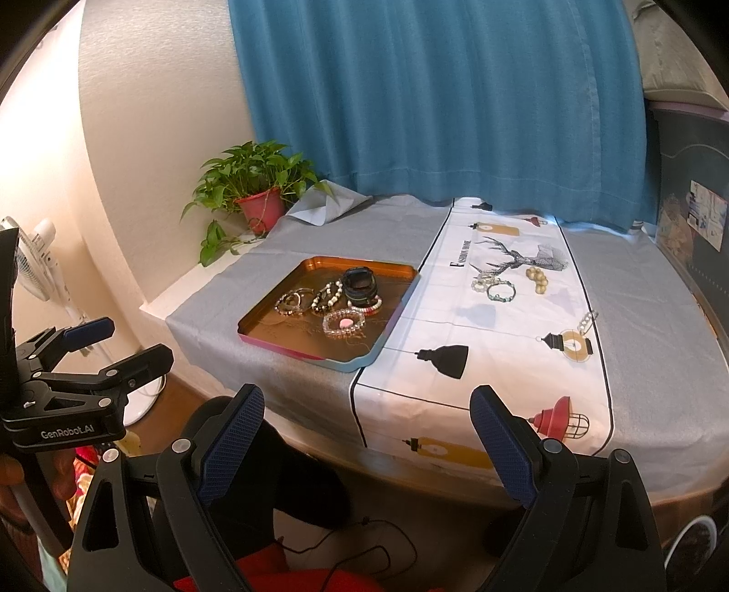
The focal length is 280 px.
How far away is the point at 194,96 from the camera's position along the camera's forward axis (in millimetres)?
576

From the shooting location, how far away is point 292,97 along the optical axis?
0.71m

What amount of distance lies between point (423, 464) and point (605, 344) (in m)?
0.33

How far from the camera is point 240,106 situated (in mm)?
745

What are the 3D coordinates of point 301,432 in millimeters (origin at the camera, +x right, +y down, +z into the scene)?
(-164, 319, 663)

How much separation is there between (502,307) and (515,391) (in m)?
0.16

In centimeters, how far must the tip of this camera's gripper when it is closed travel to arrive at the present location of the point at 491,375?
23.7

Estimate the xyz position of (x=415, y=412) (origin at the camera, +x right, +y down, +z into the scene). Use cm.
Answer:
(5.7, 11.7, 30.0)

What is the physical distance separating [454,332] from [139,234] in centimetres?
81.2

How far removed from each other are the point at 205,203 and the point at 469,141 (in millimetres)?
769

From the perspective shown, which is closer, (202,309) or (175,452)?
(175,452)

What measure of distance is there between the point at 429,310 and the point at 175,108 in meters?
0.92

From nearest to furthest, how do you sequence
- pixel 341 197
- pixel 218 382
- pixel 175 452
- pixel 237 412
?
pixel 175 452 < pixel 237 412 < pixel 218 382 < pixel 341 197

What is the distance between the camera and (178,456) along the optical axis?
61 millimetres

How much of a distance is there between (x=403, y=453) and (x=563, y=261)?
19.19 inches

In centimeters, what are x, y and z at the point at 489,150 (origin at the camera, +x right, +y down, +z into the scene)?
(33.4, -42.8, 61.7)

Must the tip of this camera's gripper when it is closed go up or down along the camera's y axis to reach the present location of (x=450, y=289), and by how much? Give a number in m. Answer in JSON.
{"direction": "up", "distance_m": 0.069}

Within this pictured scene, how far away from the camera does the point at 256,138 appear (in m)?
0.85

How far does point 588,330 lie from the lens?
32.1 cm

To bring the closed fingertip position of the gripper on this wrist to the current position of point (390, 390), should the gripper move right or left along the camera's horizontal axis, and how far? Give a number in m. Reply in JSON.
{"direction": "right", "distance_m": 0.028}

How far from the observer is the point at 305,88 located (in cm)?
69.7

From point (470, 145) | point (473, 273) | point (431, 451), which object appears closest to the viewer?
point (431, 451)

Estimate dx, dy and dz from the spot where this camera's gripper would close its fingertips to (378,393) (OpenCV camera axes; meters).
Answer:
(0.014, 0.063, 0.189)

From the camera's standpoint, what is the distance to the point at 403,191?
0.85 m

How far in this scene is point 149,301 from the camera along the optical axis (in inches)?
25.16

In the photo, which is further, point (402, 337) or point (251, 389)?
point (402, 337)

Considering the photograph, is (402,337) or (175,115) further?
(175,115)
